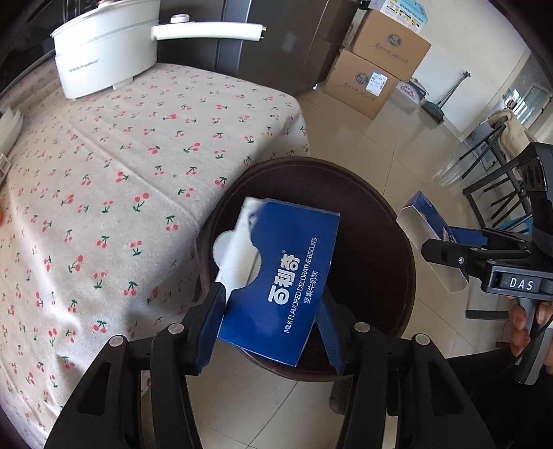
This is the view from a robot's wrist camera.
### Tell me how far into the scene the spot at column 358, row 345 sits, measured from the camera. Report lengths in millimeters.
66 millimetres

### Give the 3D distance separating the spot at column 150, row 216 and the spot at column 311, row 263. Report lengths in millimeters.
126 millimetres

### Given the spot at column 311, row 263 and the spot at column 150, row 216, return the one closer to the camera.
The spot at column 311, row 263

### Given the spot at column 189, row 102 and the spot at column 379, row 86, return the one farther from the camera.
The spot at column 379, row 86

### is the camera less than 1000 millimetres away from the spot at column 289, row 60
Yes

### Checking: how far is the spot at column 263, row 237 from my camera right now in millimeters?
117 millimetres

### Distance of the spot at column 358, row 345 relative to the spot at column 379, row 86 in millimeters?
1185 millimetres

